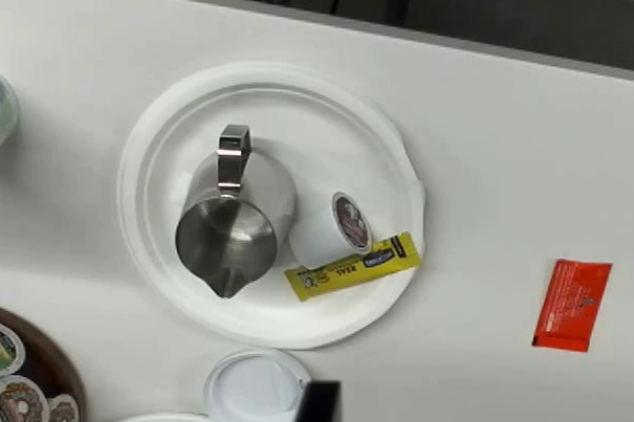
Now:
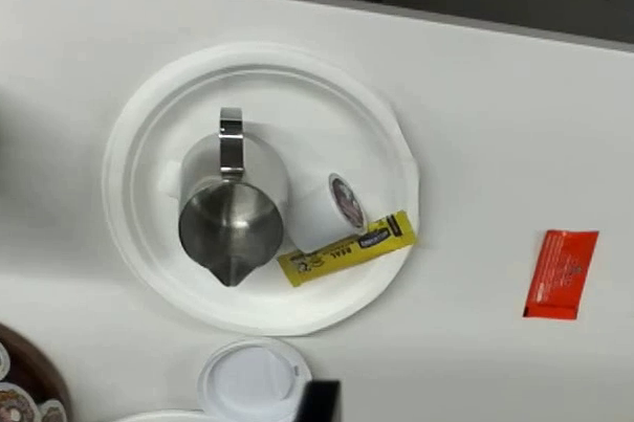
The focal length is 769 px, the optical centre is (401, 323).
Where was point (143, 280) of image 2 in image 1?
[154, 285]
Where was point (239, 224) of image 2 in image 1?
[243, 237]
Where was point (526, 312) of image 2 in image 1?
[535, 341]
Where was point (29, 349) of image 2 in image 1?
[47, 344]
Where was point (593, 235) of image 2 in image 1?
[606, 266]
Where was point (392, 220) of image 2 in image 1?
[396, 241]
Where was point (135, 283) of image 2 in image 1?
[148, 288]
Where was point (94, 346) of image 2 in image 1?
[108, 345]
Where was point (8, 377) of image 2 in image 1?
[22, 370]
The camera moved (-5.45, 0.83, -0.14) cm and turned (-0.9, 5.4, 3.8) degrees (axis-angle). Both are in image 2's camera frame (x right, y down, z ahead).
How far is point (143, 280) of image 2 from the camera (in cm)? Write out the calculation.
In image 1: (154, 285)
Lens distortion: small
With the camera's turn undone = (154, 285) rotated by (0.9, -5.4, -3.8) degrees = (69, 291)
Shift in x = 69 - 143 = -74 px
Pixels from centre = 69 - 401 = -332 px
Depth = (focal length * move right - pixels from centre * move ahead) / shift = (769 * (-5.45) - (-332) * (-0.14)) / (-74) = (-4191.05 - 46.48) / (-74) = -4237.53 / (-74) = 57.3 cm
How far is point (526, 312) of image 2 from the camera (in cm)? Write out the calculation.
In image 1: (535, 341)
Lens distortion: small
With the camera's turn undone = (535, 341) rotated by (0.9, -5.4, -3.8) degrees = (462, 322)
Shift in x = 462 - 526 = -64 px
Pixels from centre = 462 - 401 = 61 px
Depth = (focal length * move right - pixels from centre * move ahead) / shift = (769 * (-5.45) - 61 * (-0.14)) / (-64) = (-4191.05 - (-8.54)) / (-64) = -4182.51 / (-64) = 65.4 cm
